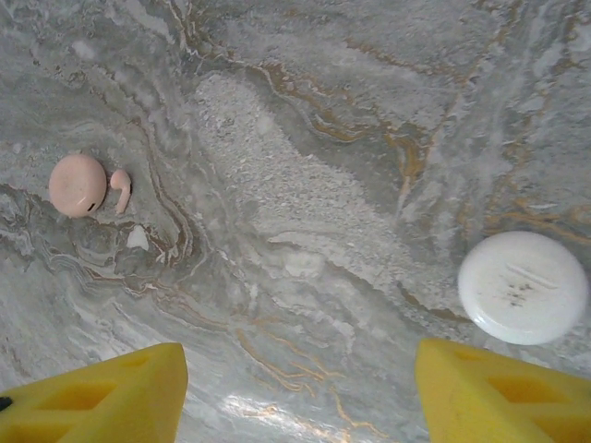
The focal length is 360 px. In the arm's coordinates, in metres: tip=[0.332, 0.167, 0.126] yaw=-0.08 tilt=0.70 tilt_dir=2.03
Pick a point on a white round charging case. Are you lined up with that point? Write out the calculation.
White round charging case: pixel (523, 287)
Going straight down, the gripper lands at: (382, 313)
Offset right in the image ≈ 0.064 m
Offset up in the image ≈ 0.014 m
Image right, in the arm's axes = (cos(yaw), sin(yaw)) = (cos(-0.08), sin(-0.08)) = (0.997, -0.080)
Image up, in the arm's axes = (-sin(yaw), cos(yaw)) = (0.080, 0.997)
Move = offset right · image right + offset up · image up = 0.064 · (0.997, -0.080) + 0.014 · (0.080, 0.997) = (0.065, 0.009) m
Target = tip + move = (0.332, 0.167) + (0.065, 0.009) = (0.397, 0.176) m
Length of the move = √(0.065² + 0.009²) = 0.066 m
Lined up (within 0.02 m)? 0.066 ≥ 0.02, so no
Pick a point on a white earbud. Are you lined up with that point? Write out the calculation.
White earbud: pixel (121, 181)
Going straight down, the gripper lands at: (382, 313)
Offset right in the image ≈ -0.184 m
Offset up in the image ≈ 0.092 m
Image right, in the arm's axes = (cos(yaw), sin(yaw)) = (cos(-0.08), sin(-0.08)) = (0.997, -0.080)
Image up, in the arm's axes = (-sin(yaw), cos(yaw)) = (0.080, 0.997)
Move = offset right · image right + offset up · image up = -0.184 · (0.997, -0.080) + 0.092 · (0.080, 0.997) = (-0.176, 0.106) m
Target = tip + move = (0.332, 0.167) + (-0.176, 0.106) = (0.156, 0.273) m
Length of the move = √((-0.176)² + 0.106²) = 0.205 m
Lined up (within 0.02 m)? 0.205 ≥ 0.02, so no
